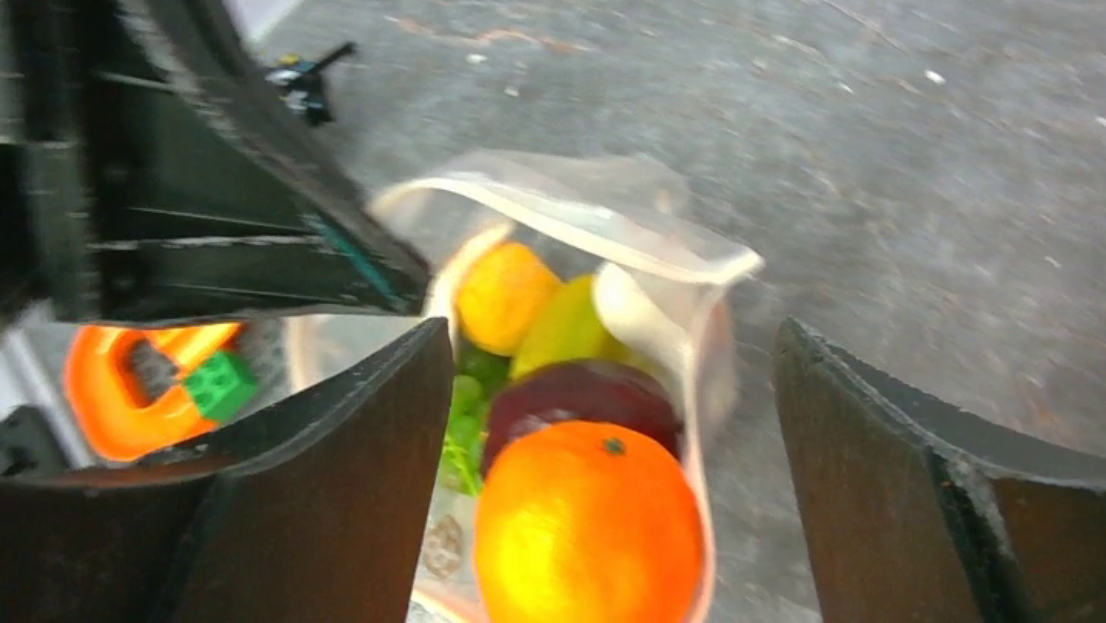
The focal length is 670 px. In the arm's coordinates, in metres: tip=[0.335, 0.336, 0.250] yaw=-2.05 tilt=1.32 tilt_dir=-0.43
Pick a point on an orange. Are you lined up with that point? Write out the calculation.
Orange: pixel (587, 534)
Where the gripper would land if it went straight down: (665, 412)
Error right in the image ≈ -0.019 m
Error up in the image ≈ -0.041 m
Image right, in the arm's axes = (cos(yaw), sin(yaw)) = (cos(-2.05), sin(-2.05)) = (-0.461, -0.887)
Image up, in the arm's axes = (-sin(yaw), cos(yaw)) = (0.887, -0.461)
Move = error right × image right + error up × image up = -0.019 × (-0.461, -0.887) + (-0.041) × (0.887, -0.461) = (-0.028, 0.036) m
Goal = tip + move = (0.335, 0.336) + (-0.028, 0.036) = (0.307, 0.372) m
Distance to move = √((-0.028)² + 0.036²) = 0.046 m
Lined up (within 0.02 m)? 0.046 ≥ 0.02, so no
